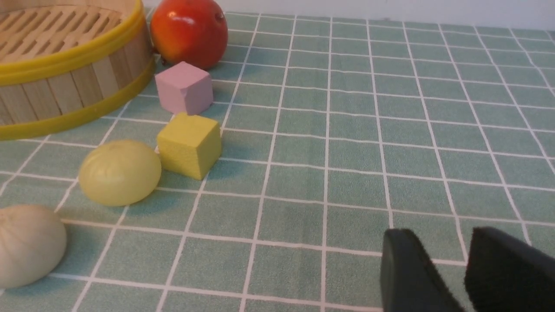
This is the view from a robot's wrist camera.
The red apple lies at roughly 14.9 in from the camera.
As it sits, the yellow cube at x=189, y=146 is 1.4 in tall.
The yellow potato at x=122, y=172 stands 1.6 in high.
